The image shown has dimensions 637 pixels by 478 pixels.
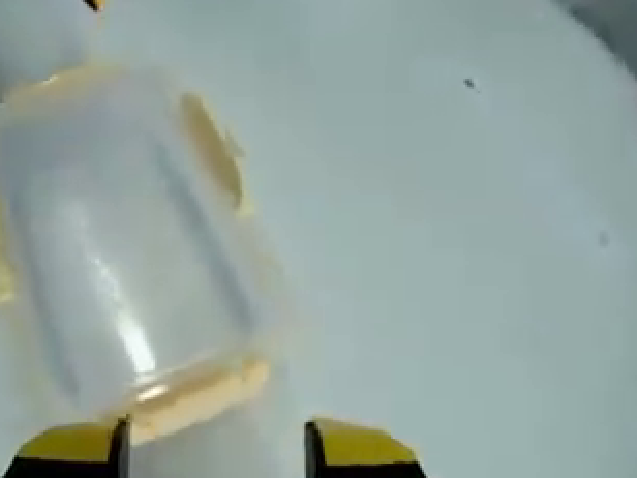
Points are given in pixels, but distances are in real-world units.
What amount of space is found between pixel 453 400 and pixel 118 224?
0.226 meters

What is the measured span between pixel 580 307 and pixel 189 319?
300 millimetres

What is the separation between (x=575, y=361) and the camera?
0.937 ft

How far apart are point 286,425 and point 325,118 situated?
8.65 inches

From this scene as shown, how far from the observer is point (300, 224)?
0.272 meters

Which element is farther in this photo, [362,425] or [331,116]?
[331,116]

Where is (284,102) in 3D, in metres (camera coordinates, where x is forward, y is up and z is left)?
(0.323, 0.104, 0.023)

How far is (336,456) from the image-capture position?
9.3cm

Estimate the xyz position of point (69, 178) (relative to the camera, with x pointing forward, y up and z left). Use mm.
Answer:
(242, 38, 155)

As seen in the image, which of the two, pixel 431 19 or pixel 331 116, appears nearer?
pixel 331 116

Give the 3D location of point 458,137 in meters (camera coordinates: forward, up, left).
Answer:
(0.362, 0.085, -0.124)

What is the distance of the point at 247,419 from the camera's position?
207 millimetres

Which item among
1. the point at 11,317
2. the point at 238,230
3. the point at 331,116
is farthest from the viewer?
the point at 331,116

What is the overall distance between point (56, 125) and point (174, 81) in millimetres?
96

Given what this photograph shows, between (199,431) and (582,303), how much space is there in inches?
12.02

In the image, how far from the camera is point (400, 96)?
1.208ft

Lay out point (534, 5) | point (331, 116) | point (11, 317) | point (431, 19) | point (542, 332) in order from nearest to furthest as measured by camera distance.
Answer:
point (11, 317)
point (542, 332)
point (331, 116)
point (431, 19)
point (534, 5)

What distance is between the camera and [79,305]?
0.207 metres

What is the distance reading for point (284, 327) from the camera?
0.777 ft

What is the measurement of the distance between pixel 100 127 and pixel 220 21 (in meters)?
0.166

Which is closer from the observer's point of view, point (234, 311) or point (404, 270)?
point (234, 311)

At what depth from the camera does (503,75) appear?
0.453 metres

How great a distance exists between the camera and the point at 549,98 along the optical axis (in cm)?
46.5
